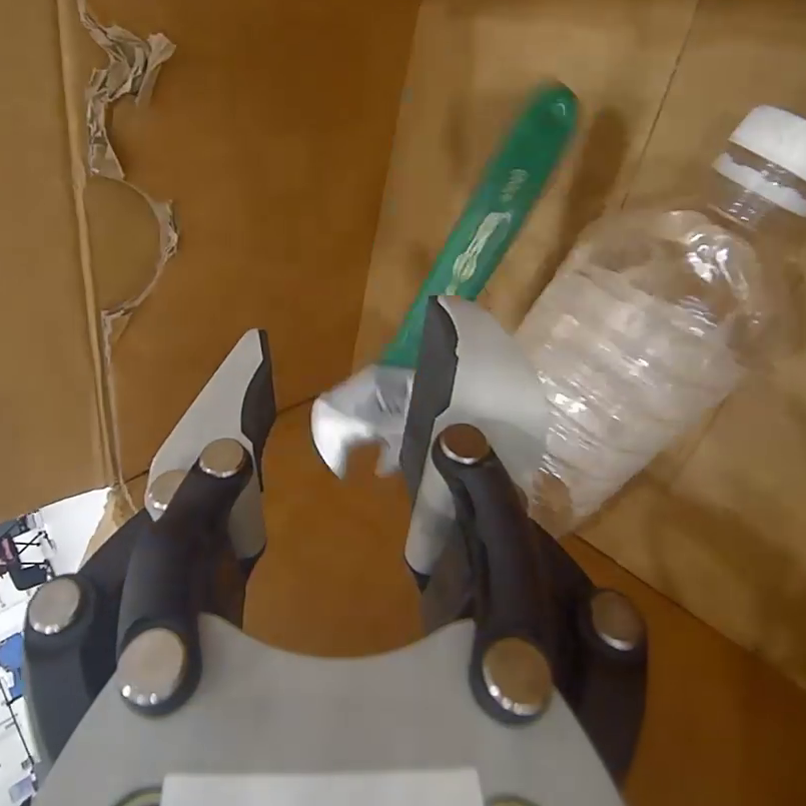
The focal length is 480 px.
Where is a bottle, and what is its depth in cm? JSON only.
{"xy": [665, 302], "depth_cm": 15.9}
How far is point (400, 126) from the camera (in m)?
0.236
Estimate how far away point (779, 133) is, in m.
0.118
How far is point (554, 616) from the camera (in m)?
0.063
